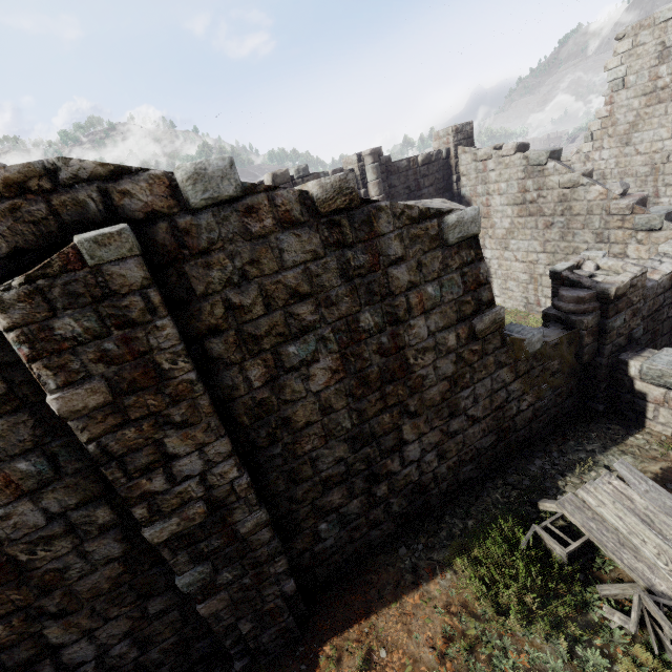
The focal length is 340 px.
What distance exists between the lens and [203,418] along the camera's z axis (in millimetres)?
4016

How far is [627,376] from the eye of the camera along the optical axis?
25.4 feet

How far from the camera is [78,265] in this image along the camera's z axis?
311cm

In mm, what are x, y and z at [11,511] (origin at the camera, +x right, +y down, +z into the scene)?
(-3648, 1974, 3771)

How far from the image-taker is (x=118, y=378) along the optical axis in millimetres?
3506

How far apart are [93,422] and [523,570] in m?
6.34

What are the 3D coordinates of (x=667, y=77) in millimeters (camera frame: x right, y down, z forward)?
(11939, -9328, 12109)

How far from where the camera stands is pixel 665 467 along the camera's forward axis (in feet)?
22.2

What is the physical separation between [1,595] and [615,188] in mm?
16599

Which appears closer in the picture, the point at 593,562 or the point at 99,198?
the point at 99,198

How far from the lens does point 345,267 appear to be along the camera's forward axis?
4727 millimetres

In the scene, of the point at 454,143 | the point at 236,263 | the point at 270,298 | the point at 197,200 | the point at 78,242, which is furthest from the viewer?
the point at 454,143

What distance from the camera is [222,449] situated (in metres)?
4.23

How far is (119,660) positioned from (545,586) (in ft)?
21.8

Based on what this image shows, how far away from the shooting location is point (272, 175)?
11695 mm

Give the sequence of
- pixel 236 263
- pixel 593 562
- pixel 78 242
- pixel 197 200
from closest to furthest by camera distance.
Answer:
pixel 78 242 → pixel 197 200 → pixel 236 263 → pixel 593 562

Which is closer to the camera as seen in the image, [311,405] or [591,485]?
[311,405]

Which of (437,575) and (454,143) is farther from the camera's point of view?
(454,143)

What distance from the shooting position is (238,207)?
392 centimetres

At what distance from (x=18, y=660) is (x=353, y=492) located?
489 centimetres

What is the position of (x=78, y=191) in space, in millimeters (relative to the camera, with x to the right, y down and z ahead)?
(-2505, -1403, 3266)

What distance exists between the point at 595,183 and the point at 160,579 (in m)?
15.4

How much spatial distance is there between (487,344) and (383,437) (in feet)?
8.79
